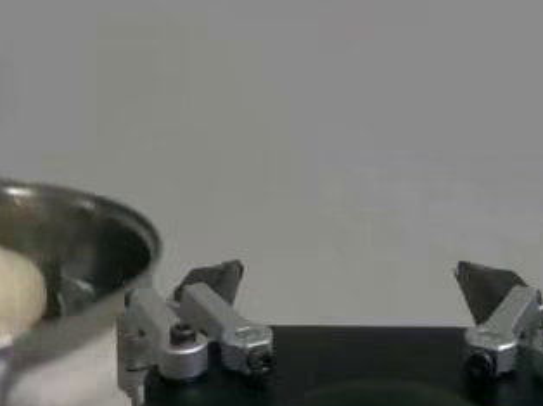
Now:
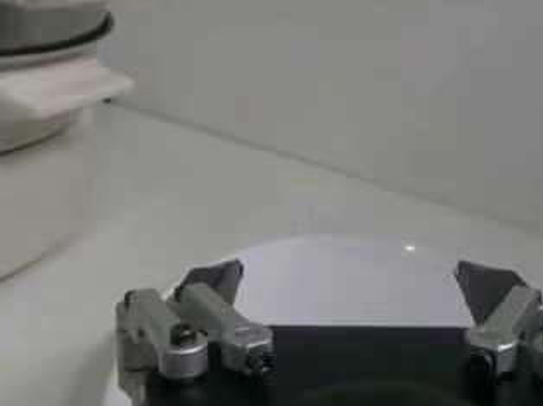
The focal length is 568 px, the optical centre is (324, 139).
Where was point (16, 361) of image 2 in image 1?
out of view
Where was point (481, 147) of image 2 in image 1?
out of view
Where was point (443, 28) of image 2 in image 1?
hidden
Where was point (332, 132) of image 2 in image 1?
hidden
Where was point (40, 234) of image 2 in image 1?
out of view
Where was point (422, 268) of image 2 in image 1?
out of view
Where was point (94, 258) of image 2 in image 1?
out of view
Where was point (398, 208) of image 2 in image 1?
out of view
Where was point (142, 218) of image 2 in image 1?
out of view
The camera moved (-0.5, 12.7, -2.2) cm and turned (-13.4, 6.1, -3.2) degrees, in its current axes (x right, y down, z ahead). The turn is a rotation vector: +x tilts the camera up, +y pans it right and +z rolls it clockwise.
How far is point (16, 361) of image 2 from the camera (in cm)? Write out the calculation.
In image 1: out of view, so can't triangulate
Depth ~ 29.4 cm
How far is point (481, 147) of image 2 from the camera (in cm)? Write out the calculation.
In image 1: out of view, so can't triangulate
Depth ~ 55.6 cm
